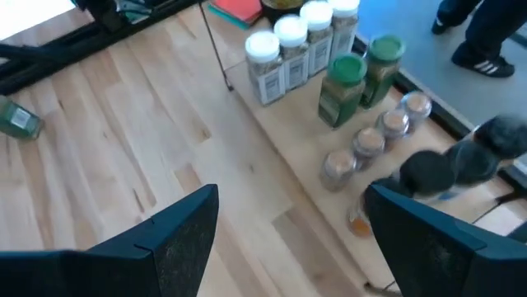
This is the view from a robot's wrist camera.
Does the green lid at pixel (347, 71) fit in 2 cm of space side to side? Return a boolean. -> False
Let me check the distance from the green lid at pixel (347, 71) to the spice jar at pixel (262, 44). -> 11.4 cm.
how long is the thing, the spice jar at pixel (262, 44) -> 10.8 cm.
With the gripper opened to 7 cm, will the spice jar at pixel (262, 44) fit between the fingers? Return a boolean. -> True
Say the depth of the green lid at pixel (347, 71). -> 31.5 cm.
